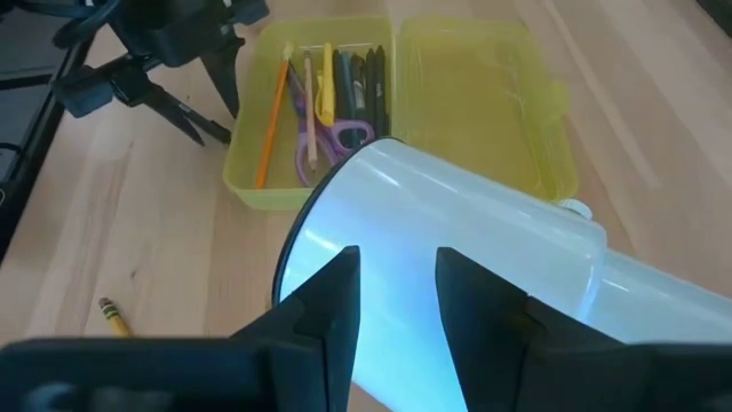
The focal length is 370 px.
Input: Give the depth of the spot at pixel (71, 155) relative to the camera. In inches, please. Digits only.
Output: 14.7
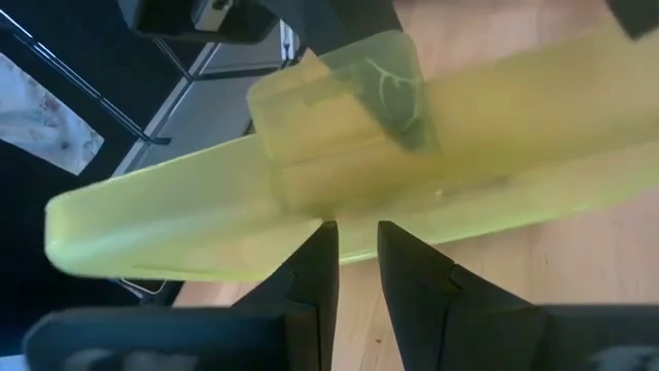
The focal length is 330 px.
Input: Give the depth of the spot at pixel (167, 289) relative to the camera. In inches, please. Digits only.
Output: 12.1
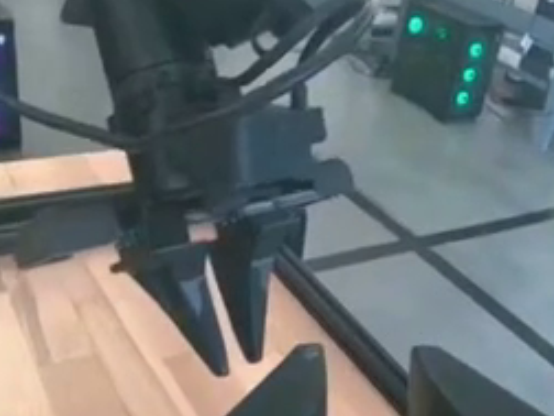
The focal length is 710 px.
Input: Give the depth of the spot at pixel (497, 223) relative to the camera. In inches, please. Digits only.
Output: 112.3
